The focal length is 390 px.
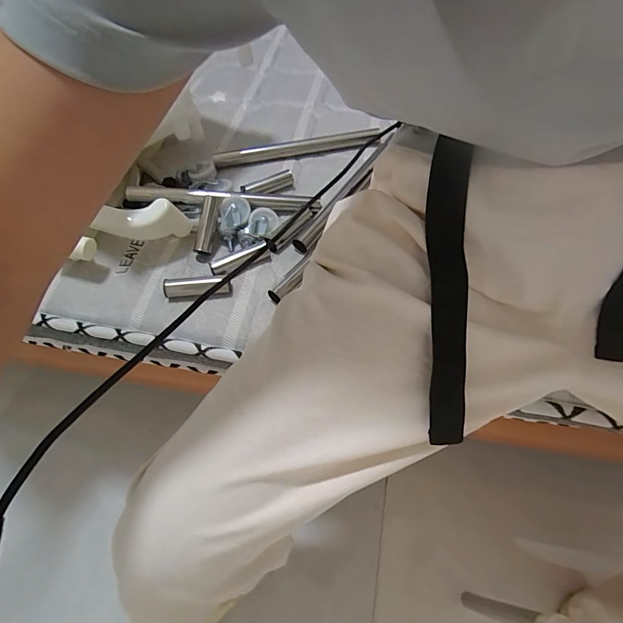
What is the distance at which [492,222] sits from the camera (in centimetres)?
31.7

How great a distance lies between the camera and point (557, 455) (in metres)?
0.714

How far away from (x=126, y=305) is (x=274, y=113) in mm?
424

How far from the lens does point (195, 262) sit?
0.490m

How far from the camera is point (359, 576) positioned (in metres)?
0.642

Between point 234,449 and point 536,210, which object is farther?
point 536,210

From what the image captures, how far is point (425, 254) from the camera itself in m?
0.331

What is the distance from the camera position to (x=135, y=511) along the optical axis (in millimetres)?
268

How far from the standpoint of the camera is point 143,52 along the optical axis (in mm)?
160

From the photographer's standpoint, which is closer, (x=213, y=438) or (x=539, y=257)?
(x=213, y=438)

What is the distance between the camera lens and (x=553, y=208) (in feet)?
0.982

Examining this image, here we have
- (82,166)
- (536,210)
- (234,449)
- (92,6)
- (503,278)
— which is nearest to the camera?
(92,6)

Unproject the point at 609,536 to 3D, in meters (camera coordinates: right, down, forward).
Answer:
(0.482, 0.364, 0.634)

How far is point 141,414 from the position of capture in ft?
2.780

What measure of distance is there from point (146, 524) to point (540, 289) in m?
0.350

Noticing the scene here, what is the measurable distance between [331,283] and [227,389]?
0.379 ft

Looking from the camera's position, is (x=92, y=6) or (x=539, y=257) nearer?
(x=92, y=6)

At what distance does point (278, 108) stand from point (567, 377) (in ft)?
1.963

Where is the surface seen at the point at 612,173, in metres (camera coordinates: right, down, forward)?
(0.215, -0.099, 0.280)

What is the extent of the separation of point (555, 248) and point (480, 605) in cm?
57.3

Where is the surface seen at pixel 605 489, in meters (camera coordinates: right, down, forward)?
(0.495, 0.301, 0.660)

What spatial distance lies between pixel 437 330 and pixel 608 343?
170mm

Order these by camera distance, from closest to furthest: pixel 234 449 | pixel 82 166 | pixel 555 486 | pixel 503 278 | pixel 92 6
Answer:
pixel 92 6 < pixel 82 166 < pixel 234 449 < pixel 503 278 < pixel 555 486
